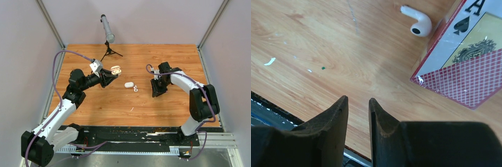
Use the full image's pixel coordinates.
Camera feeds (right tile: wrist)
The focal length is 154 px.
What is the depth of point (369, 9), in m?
0.14
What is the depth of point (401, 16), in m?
0.13
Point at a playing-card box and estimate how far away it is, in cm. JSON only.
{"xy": [471, 64], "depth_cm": 11.7}
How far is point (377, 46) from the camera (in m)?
0.16
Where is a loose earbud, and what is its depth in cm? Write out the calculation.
Position in the image: (418, 24)
Endpoints: (411, 8), (425, 36)
Size in pixels = √((425 - 411)² + (36 - 8)²) = 31 px
True size ≈ 2.6 cm
Distance from the camera = focal length · true size / size in pixels = 154 · 2.6 / 31 = 12.9 cm
